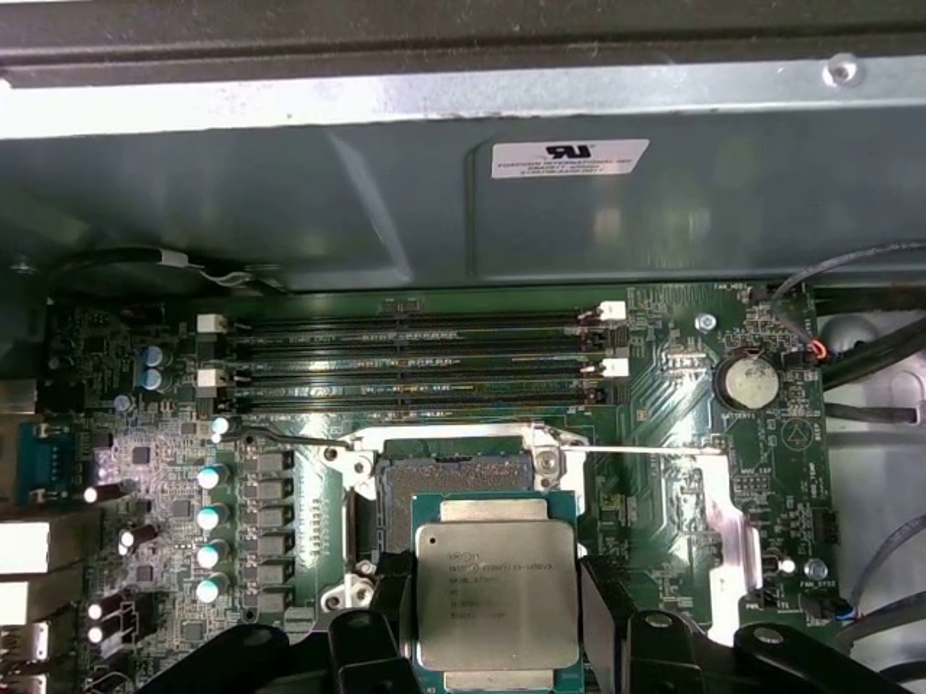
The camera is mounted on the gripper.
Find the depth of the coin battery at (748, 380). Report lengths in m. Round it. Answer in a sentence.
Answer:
Measured from the camera, the coin battery at (748, 380) is 0.21 m away.
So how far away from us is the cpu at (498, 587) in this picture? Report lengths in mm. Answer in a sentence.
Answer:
Measured from the camera, the cpu at (498, 587) is 147 mm away.
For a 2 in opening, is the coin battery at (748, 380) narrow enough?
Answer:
Yes.
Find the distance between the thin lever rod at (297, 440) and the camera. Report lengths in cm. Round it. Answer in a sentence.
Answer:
Seen from the camera, the thin lever rod at (297, 440) lies at a depth of 22 cm.
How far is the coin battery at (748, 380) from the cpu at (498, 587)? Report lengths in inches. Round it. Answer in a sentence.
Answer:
The real-world distance between the coin battery at (748, 380) and the cpu at (498, 587) is approximately 5 in.
